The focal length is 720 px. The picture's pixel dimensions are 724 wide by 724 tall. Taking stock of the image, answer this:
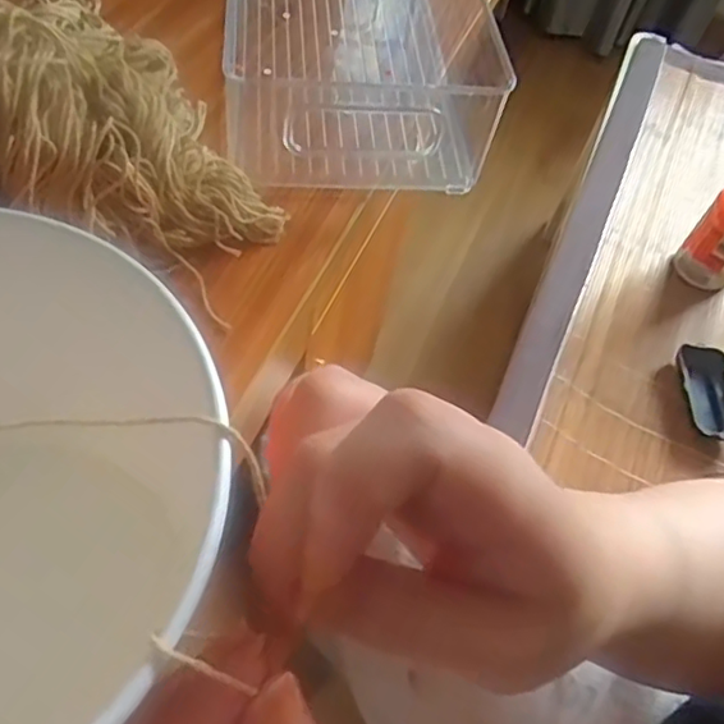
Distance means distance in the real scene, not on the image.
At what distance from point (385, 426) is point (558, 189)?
1.338 meters

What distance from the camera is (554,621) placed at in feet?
0.627

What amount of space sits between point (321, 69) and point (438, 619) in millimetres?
389

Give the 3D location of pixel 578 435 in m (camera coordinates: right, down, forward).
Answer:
(0.213, 0.071, 0.735)

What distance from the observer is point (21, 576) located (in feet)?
0.852

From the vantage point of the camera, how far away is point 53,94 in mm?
309

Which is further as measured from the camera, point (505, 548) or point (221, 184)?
point (221, 184)

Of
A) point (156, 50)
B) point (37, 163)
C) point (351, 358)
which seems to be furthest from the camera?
point (351, 358)

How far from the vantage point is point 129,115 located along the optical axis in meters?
0.329

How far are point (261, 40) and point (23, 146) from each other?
0.225 meters

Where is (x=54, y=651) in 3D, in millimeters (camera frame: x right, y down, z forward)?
(-110, 103, 257)

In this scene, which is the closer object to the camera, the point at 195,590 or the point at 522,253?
the point at 195,590

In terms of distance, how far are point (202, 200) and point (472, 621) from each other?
0.831ft

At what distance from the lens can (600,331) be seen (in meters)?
0.806

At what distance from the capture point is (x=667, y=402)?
770 millimetres

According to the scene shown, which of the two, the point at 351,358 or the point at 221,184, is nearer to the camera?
the point at 221,184

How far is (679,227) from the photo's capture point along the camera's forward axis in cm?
89.0

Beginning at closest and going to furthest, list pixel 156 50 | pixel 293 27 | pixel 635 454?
pixel 156 50
pixel 293 27
pixel 635 454

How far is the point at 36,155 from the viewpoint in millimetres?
303

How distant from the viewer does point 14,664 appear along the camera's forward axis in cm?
25.3

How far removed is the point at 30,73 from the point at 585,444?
1.983 feet

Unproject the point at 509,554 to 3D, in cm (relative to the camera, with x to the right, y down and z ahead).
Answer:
(3.6, 4.7, 18.3)

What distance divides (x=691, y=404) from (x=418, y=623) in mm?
669
